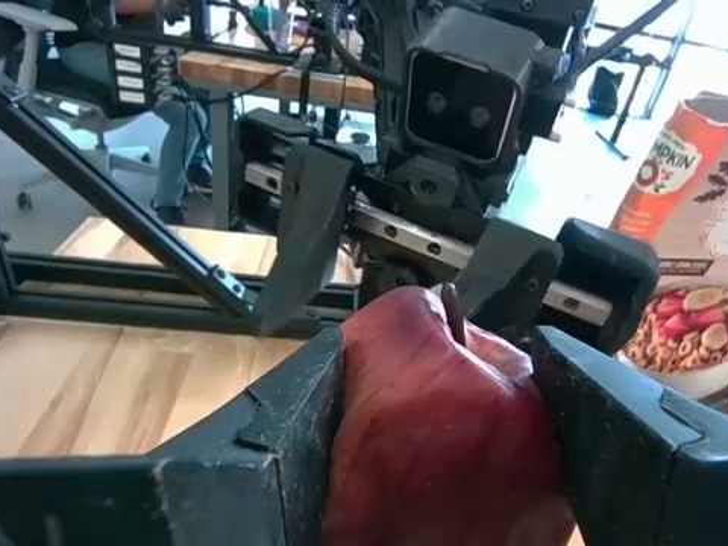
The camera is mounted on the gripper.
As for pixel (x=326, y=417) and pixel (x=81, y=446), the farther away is pixel (x=81, y=446).
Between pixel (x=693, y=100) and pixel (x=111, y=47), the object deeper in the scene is pixel (x=111, y=47).
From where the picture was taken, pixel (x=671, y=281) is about 14.0 inches away.
